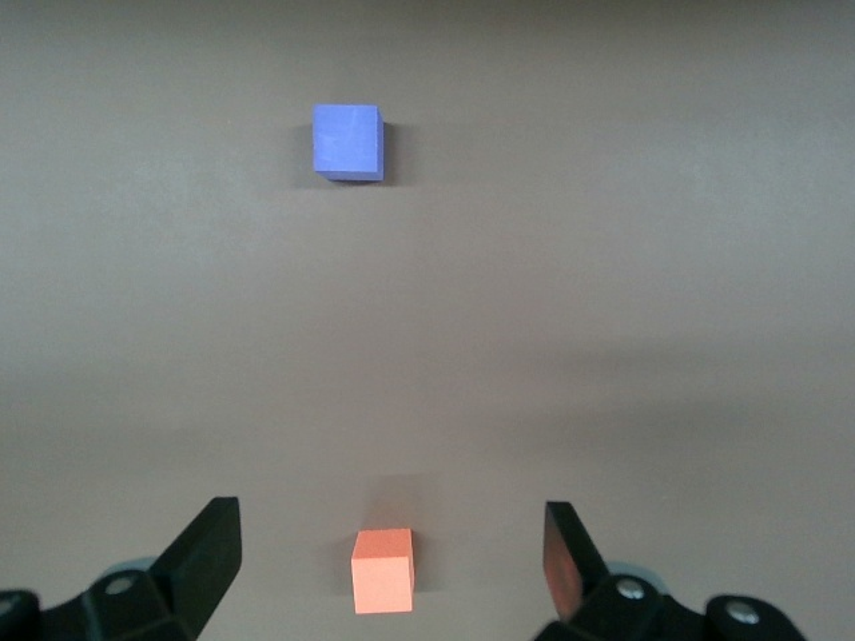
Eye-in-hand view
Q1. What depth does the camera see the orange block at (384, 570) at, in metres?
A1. 0.541

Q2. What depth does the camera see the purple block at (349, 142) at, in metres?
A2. 0.475

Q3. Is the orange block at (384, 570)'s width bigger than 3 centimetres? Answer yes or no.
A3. Yes

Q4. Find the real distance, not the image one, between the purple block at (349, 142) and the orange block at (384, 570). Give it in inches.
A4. 17.0

